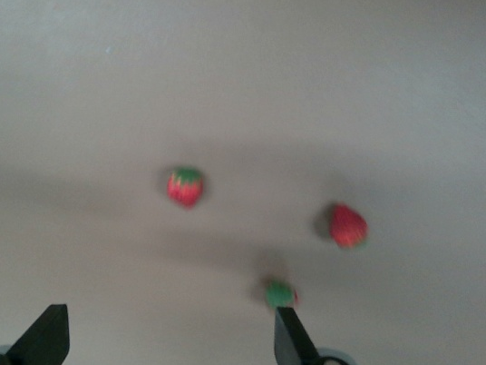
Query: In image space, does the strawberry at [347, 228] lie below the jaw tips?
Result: No.
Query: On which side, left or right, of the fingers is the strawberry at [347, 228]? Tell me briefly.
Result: That's right.
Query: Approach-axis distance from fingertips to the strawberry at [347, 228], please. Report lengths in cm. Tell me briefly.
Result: About 13.9 cm along the axis.
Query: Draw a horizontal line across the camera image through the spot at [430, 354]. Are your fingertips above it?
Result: Yes.
